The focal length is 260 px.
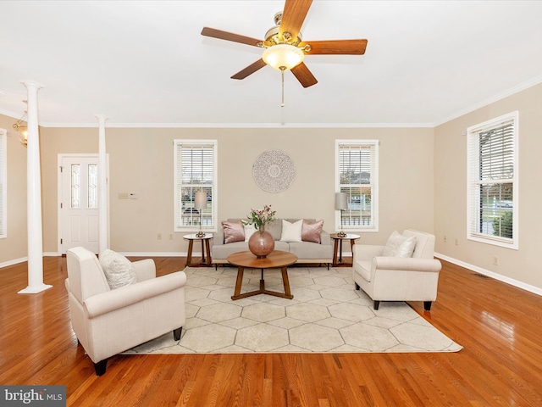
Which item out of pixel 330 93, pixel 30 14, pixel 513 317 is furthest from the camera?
pixel 330 93

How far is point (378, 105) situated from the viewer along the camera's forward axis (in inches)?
172

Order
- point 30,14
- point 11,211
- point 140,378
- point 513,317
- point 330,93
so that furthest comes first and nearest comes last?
point 11,211
point 330,93
point 513,317
point 30,14
point 140,378

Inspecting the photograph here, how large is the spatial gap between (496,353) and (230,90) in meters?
4.10

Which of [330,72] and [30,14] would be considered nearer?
[30,14]

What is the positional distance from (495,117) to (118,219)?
711 centimetres

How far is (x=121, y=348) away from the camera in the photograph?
1913mm

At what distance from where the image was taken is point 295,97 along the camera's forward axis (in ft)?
13.1

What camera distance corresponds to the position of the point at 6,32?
2465mm

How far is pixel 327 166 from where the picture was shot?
5492mm

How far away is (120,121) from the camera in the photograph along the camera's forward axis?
528cm

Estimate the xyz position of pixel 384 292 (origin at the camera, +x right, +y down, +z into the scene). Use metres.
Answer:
(1.26, 0.99, 2.83)

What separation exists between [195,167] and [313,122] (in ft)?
8.84

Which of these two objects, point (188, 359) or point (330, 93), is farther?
point (330, 93)

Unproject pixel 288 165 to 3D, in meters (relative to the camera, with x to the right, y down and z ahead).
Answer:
(0.37, -0.80, 5.46)

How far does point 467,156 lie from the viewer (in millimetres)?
4527

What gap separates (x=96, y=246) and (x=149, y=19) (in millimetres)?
4825

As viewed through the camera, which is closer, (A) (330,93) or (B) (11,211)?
(A) (330,93)

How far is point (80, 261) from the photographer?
183 centimetres

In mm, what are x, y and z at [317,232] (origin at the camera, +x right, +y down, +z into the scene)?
(847, 536, 4711)

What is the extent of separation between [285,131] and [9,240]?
18.3 ft

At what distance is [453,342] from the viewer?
7.41ft

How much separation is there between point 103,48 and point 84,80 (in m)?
1.04
